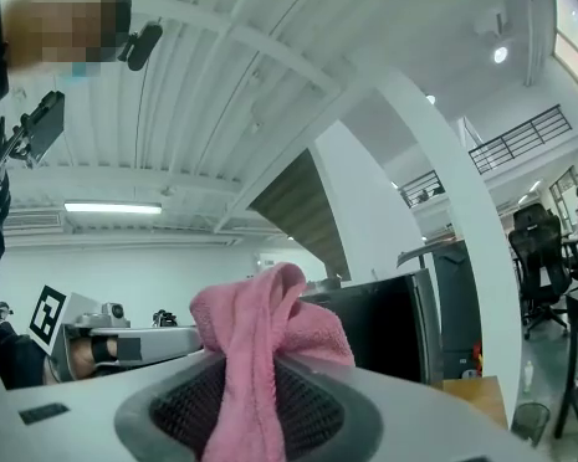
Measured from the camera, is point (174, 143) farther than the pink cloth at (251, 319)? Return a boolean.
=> true
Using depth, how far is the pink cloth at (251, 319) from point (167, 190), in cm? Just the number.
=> 228.7
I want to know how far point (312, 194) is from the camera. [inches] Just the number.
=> 114.3
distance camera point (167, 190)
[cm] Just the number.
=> 186.3
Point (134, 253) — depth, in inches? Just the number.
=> 106.4
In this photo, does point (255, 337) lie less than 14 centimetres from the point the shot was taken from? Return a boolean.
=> true
